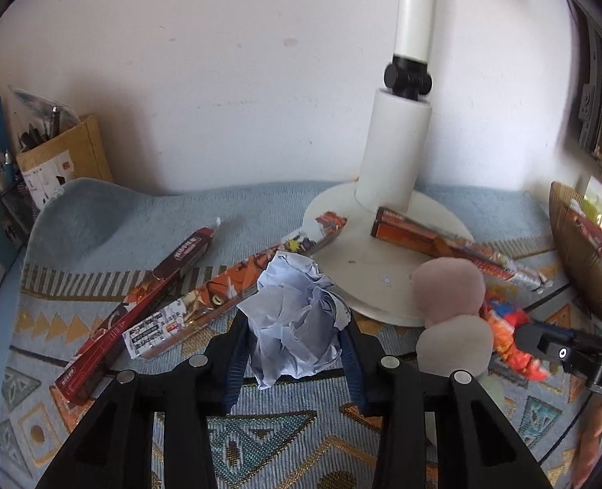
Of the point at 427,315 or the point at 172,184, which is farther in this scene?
the point at 172,184

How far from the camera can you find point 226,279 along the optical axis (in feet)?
0.516

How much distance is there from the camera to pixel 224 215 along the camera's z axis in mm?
249

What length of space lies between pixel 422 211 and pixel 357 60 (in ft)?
0.570

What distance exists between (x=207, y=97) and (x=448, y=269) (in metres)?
0.255

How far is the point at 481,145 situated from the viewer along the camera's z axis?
270 millimetres

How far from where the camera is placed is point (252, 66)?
18.8 centimetres

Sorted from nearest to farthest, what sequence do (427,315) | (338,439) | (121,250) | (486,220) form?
(338,439) < (427,315) < (121,250) < (486,220)

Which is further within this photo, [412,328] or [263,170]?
[263,170]

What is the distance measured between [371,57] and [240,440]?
327 mm

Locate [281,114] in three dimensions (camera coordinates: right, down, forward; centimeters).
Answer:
(-1.9, -13.2, 22.9)

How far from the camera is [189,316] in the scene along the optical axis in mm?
138

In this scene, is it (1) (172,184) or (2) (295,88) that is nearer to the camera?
(2) (295,88)

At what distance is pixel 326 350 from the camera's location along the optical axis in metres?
0.104

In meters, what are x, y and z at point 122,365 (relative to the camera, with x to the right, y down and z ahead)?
(-0.124, 0.084, 0.125)

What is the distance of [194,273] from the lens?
0.191 metres

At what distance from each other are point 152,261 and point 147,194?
114 millimetres

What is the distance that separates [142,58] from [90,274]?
21.9 centimetres

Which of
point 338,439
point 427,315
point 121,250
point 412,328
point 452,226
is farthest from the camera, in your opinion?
point 452,226

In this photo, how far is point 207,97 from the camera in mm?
203

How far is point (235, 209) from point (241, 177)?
0.137 ft

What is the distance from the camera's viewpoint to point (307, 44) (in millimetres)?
179

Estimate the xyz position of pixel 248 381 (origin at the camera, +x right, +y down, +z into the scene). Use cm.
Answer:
(-3.1, 8.4, 13.4)
